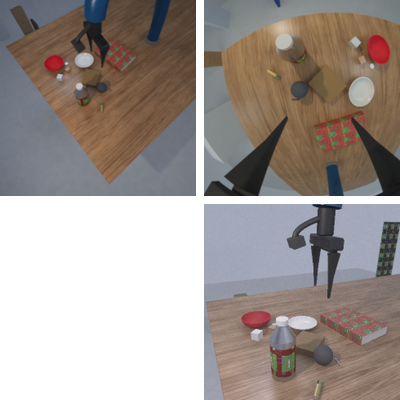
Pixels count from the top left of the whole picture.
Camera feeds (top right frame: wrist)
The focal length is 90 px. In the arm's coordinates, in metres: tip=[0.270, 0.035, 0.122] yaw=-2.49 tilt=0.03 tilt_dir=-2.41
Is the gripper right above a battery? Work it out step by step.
Battery: pixel (273, 73)
Where the gripper would land: (315, 89)
Error right in the image ≈ -0.147 m
Error up in the image ≈ 0.059 m
Image right, in the arm's axes = (cos(yaw), sin(yaw)) = (cos(-2.49), sin(-2.49)) = (-0.795, -0.606)
Image up, in the arm's axes = (-sin(yaw), cos(yaw)) = (0.606, -0.795)
Move = error right × image right + error up × image up = -0.147 × (-0.795, -0.606) + 0.059 × (0.606, -0.795) = (0.153, 0.042) m
Target = tip + move = (0.270, 0.035) + (0.153, 0.042) = (0.423, 0.077) m
Length of the move = √(0.153² + 0.042²) = 0.159 m
Lined up (within 0.02 m)? 0.159 ≥ 0.02, so no
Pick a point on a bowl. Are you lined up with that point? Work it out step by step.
Bowl: pixel (361, 91)
Where the gripper would land: (315, 89)
Error right in the image ≈ 0.183 m
Error up in the image ≈ -0.001 m
Image right, in the arm's axes = (cos(yaw), sin(yaw)) = (cos(-2.49), sin(-2.49)) = (-0.795, -0.606)
Image up, in the arm's axes = (-sin(yaw), cos(yaw)) = (0.606, -0.795)
Move = error right × image right + error up × image up = 0.183 × (-0.795, -0.606) + (-0.001) × (0.606, -0.795) = (-0.146, -0.110) m
Target = tip + move = (0.270, 0.035) + (-0.146, -0.110) = (0.124, -0.075) m
Length of the move = √((-0.146)² + (-0.110)²) = 0.183 m
Lined up (within 0.02 m)? 0.183 ≥ 0.02, so no
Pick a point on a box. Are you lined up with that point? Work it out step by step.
Box: pixel (327, 84)
Where the gripper would land: (315, 89)
Error right in the image ≈ 0.038 m
Error up in the image ≈ 0.025 m
Image right, in the arm's axes = (cos(yaw), sin(yaw)) = (cos(-2.49), sin(-2.49)) = (-0.795, -0.606)
Image up, in the arm's axes = (-sin(yaw), cos(yaw)) = (0.606, -0.795)
Move = error right × image right + error up × image up = 0.038 × (-0.795, -0.606) + 0.025 × (0.606, -0.795) = (-0.015, -0.043) m
Target = tip + move = (0.270, 0.035) + (-0.015, -0.043) = (0.255, -0.008) m
Length of the move = √((-0.015)² + (-0.043)²) = 0.046 m
Lined up (within 0.02 m)? 0.046 ≥ 0.02, so no
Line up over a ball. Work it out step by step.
Ball: pixel (299, 89)
Where the gripper would land: (315, 89)
Error right in the image ≈ -0.049 m
Error up in the image ≈ 0.011 m
Image right, in the arm's axes = (cos(yaw), sin(yaw)) = (cos(-2.49), sin(-2.49)) = (-0.795, -0.606)
Image up, in the arm's axes = (-sin(yaw), cos(yaw)) = (0.606, -0.795)
Move = error right × image right + error up × image up = -0.049 × (-0.795, -0.606) + 0.011 × (0.606, -0.795) = (0.046, 0.021) m
Target = tip + move = (0.270, 0.035) + (0.046, 0.021) = (0.316, 0.056) m
Length of the move = √(0.046² + 0.021²) = 0.051 m
Lined up to begin with (within 0.02 m)? 0.051 ≥ 0.02, so no
